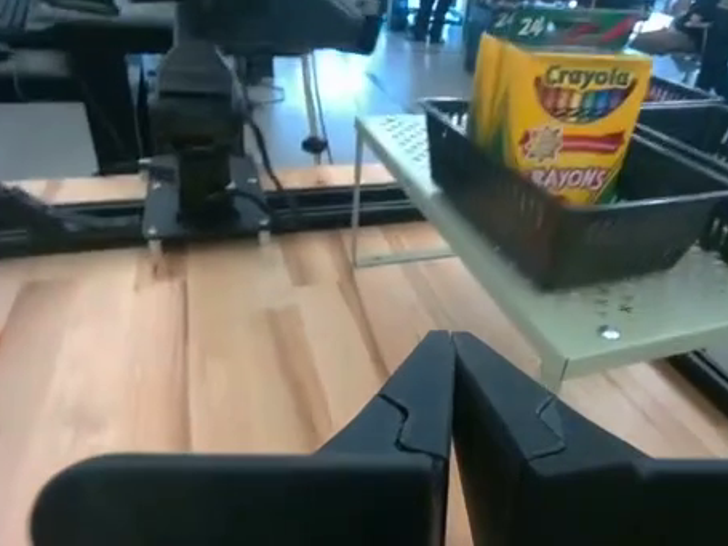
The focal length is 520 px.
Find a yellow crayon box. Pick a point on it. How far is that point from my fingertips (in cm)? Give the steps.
Where the fingertips would meet: at (458, 351), depth ≈ 10.9 cm
Yellow crayon box: at (560, 96), depth ≈ 25.7 cm
Ahead = object depth − fingertip depth = 25.7 − 10.9 = 14.8 cm
Right of the fingertips ≈ 6.6 cm
Down from the fingertips ≈ -10.1 cm
Straight-line distance = √(ahead² + right² + down²) = √(14.8² + 6.6² + (-10.1)²) = 19.1 cm
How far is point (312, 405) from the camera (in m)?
0.372
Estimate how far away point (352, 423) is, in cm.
6.6
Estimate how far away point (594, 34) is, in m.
0.265
